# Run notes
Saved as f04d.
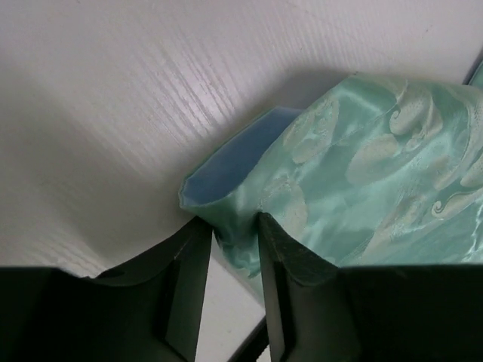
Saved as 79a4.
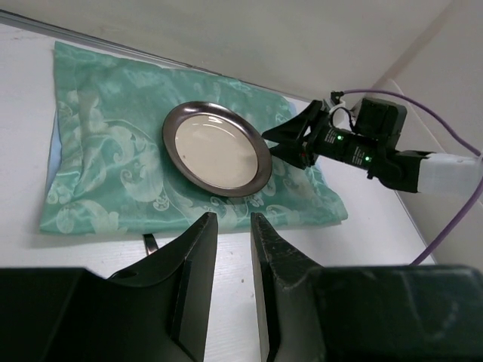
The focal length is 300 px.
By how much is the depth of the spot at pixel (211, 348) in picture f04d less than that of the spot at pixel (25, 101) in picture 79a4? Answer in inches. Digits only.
10.4
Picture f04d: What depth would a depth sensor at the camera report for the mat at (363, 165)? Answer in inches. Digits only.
6.6
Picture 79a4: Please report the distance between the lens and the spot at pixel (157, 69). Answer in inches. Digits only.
23.7
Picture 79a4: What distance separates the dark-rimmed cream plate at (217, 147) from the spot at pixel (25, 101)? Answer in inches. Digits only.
12.4
